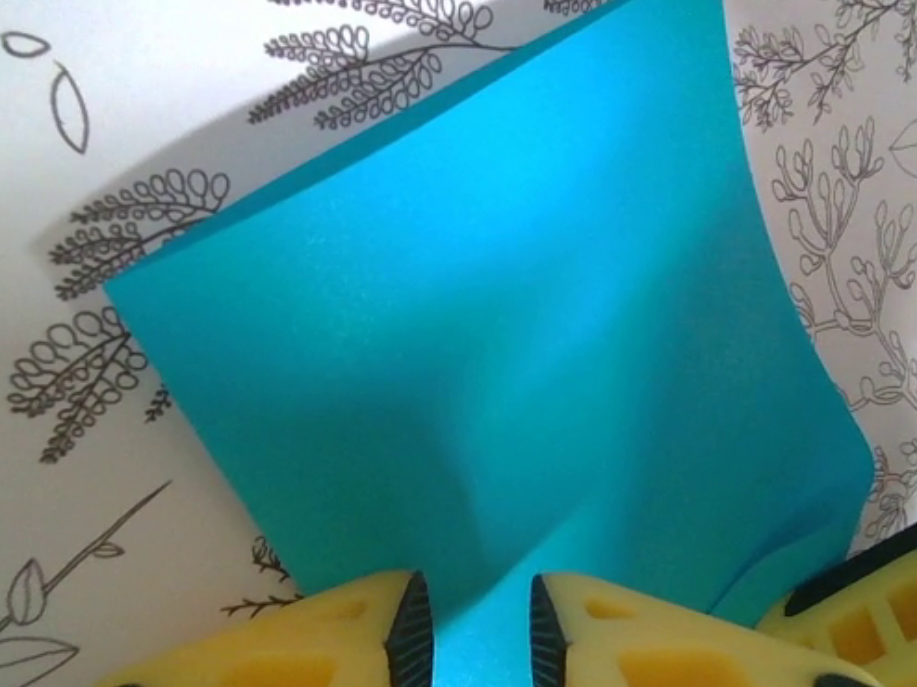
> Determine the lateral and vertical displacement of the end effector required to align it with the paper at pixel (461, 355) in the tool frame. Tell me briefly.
It's 0.2 centimeters to the left and 2.9 centimeters up.
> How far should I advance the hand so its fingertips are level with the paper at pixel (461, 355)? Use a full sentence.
Counting only the direction the gripper points, the paper at pixel (461, 355) is ahead of the jaw tips by 1.4 centimeters.
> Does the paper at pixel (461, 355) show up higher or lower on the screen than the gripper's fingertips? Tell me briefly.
In the shot, the paper at pixel (461, 355) appears higher than the gripper's fingertips.
